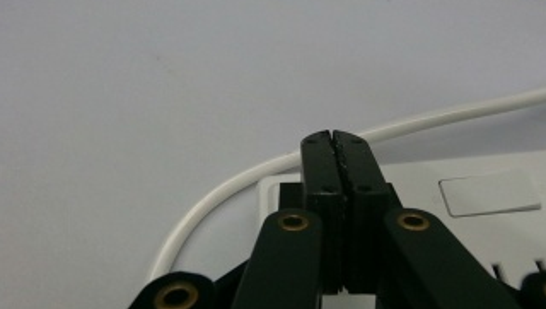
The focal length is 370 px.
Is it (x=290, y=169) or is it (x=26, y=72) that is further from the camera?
(x=26, y=72)

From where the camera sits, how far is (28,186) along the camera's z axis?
174mm

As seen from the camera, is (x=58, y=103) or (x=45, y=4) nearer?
(x=58, y=103)

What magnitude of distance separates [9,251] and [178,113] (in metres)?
0.09

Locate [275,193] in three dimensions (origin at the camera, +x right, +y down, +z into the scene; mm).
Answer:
(1, 11, 108)

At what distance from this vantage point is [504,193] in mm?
115

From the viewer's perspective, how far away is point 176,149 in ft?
0.58

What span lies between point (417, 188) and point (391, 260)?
2.44 inches

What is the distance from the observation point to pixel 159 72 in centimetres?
21.0

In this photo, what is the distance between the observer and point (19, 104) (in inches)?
8.18

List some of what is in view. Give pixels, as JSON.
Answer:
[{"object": "cable", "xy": [220, 190]}]

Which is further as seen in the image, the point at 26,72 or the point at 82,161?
the point at 26,72

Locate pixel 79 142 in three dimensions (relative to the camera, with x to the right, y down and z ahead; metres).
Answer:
(-0.094, -0.006, 0.186)

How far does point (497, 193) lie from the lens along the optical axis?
0.12m

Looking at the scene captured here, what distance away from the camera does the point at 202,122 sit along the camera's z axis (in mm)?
184

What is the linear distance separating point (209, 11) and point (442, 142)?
166mm

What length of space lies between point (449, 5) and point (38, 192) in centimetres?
24.1

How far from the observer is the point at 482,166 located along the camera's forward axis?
122 mm
